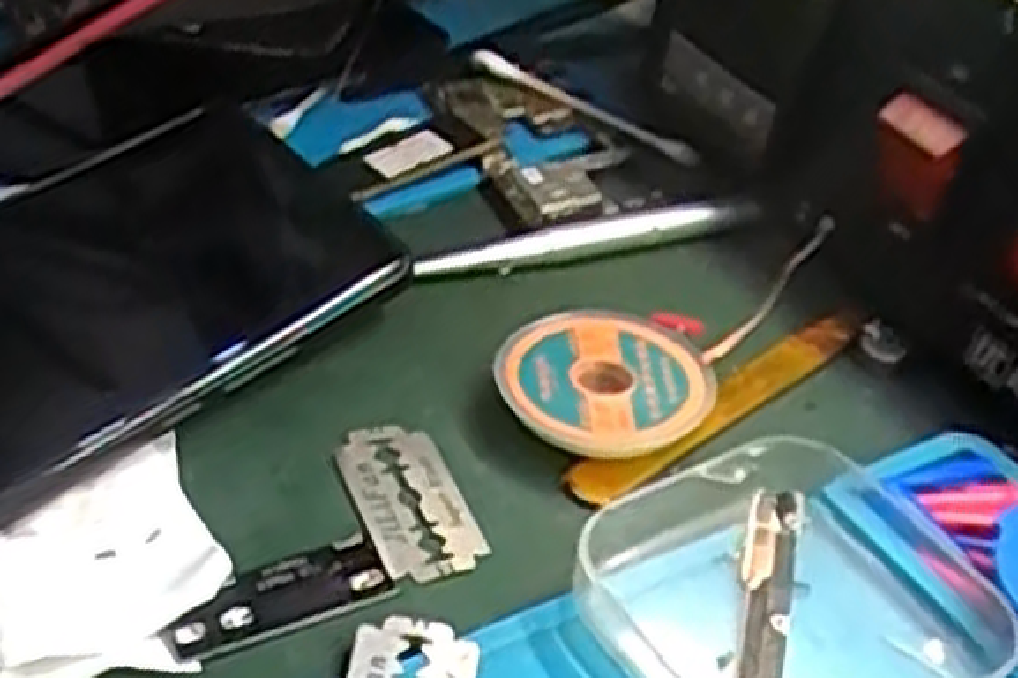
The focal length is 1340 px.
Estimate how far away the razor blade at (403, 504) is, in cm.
26.9
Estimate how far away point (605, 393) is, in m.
0.278
